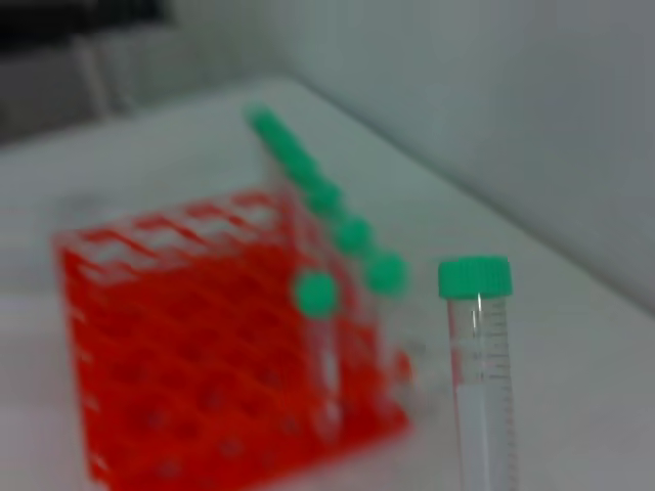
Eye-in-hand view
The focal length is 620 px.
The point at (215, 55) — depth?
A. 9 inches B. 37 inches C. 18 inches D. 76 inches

B

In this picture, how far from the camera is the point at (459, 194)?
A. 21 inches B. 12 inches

A

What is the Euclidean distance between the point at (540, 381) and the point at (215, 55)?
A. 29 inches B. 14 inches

A

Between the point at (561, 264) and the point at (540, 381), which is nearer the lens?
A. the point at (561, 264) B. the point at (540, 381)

B

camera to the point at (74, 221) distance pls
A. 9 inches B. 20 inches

B

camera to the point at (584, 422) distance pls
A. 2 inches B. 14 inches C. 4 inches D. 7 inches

B

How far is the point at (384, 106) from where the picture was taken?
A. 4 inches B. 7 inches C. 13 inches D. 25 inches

D

